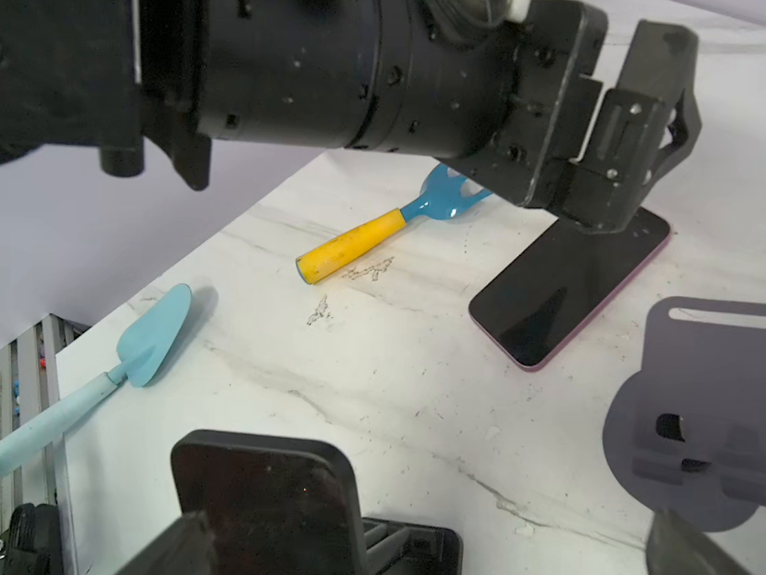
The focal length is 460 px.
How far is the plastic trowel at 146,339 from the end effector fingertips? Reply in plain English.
Straight-line range from the fingertips to the plastic trowel at 146,339: 0.411 meters.
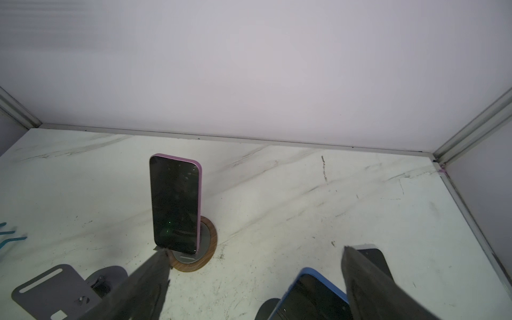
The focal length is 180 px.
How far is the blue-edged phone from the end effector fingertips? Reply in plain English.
Straight-line range from the fingertips to the blue-edged phone: 0.122 meters.
